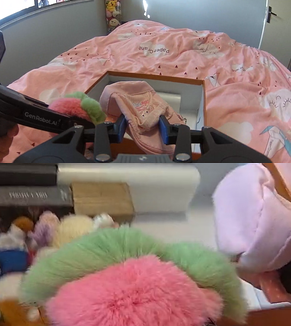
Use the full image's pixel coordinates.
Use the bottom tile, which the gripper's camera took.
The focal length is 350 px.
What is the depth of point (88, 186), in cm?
34.7
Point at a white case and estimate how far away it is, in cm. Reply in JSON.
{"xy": [124, 176], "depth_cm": 36.9}
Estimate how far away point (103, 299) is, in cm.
11.5
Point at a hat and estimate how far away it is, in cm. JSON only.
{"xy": [260, 225], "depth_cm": 14.9}
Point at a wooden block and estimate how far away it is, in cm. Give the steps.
Location: (101, 198)
Edge pixels: (73, 201), (133, 203)
Size in the image = √((133 - 73)² + (203 - 201)²) = 60 px
Actual size ≈ 5.9 cm
Depth = focal length · actual size / size in the image = 350 · 5.9 / 60 = 34.4 cm
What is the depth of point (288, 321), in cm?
27.7
